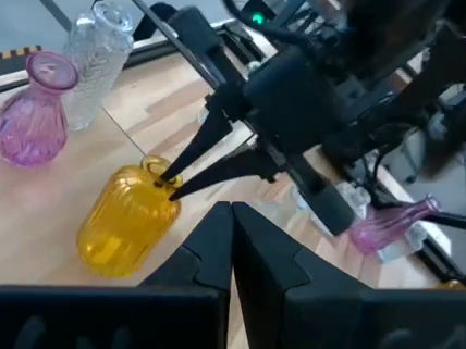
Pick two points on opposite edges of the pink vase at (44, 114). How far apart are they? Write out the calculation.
Real size ≈ 5.0 cm
Endpoints: (13, 96), (66, 127)
Size in pixels = √((66 − 13)² + (127 − 96)²) = 61 px
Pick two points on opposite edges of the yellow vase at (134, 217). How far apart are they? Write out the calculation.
Real size ≈ 5.5 cm
Endpoints: (101, 194), (161, 237)
Size in pixels = √((161 − 101)² + (237 − 194)²) = 74 px
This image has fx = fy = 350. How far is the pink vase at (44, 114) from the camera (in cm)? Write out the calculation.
Depth = focal length × real size / size in pixels = 350 × 5.0 / 61 = 28.7 cm
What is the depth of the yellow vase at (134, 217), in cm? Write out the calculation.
Depth = focal length × real size / size in pixels = 350 × 5.5 / 74 = 26.0 cm
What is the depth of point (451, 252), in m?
0.796
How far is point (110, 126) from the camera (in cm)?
40.4
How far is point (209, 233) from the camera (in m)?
0.081
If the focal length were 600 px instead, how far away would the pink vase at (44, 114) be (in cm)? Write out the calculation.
Depth = focal length × real size / size in pixels = 600 × 5.0 / 61 = 49.2 cm
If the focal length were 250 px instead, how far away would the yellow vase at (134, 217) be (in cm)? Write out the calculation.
Depth = focal length × real size / size in pixels = 250 × 5.5 / 74 = 18.6 cm
